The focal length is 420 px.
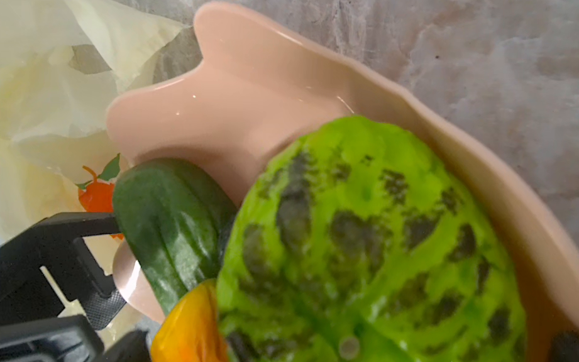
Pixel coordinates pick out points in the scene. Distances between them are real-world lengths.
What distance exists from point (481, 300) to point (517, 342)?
0.48 inches

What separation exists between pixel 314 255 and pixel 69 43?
0.887 ft

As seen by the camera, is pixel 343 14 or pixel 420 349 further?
pixel 343 14

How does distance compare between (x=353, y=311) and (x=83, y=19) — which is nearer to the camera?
(x=353, y=311)

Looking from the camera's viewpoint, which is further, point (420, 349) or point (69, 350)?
point (69, 350)

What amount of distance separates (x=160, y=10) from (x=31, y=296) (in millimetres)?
167

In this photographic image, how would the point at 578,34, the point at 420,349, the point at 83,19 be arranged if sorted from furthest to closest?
the point at 83,19 → the point at 578,34 → the point at 420,349

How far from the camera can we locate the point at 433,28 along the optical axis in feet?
0.466

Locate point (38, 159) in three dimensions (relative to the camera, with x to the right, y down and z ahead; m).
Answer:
(-0.171, -0.017, 0.329)

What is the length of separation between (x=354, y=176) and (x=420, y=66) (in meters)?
0.079

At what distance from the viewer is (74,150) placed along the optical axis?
1.064 feet

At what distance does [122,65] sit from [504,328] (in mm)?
228

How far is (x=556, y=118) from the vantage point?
0.395 ft

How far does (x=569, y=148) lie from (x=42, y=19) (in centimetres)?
29.6

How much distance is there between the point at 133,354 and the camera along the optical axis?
0.099 m

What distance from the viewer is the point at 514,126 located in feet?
0.432

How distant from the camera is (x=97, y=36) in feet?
0.815

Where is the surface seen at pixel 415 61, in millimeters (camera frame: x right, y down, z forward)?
(48, -42, 152)

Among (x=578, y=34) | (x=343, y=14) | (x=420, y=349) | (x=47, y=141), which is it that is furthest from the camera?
(x=47, y=141)

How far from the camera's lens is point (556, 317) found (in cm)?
8.8

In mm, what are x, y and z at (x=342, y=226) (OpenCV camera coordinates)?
(11, 8, 88)

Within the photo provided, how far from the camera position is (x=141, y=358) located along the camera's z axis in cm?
10.1

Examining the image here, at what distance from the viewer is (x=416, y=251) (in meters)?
0.085
